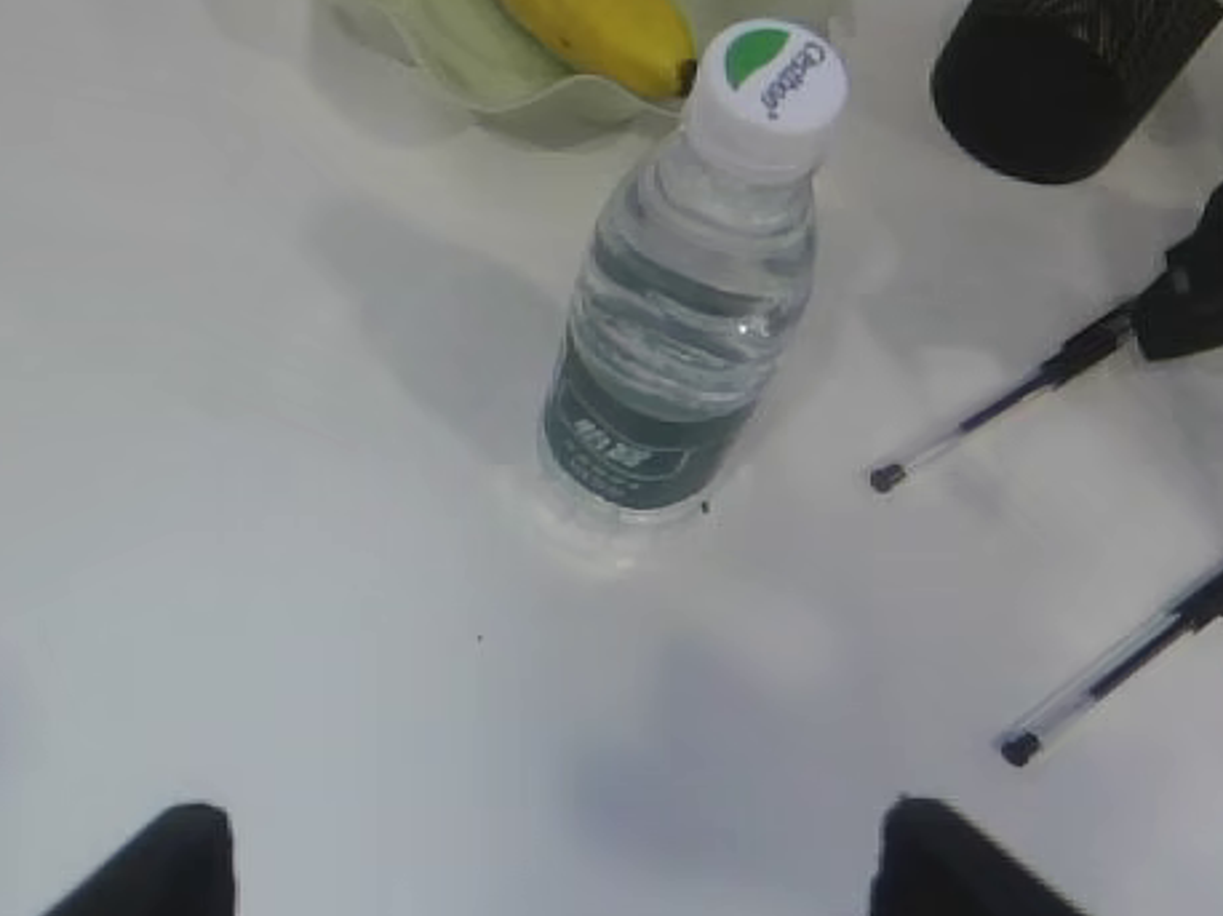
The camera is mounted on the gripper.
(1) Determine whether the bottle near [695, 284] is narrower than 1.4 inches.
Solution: No
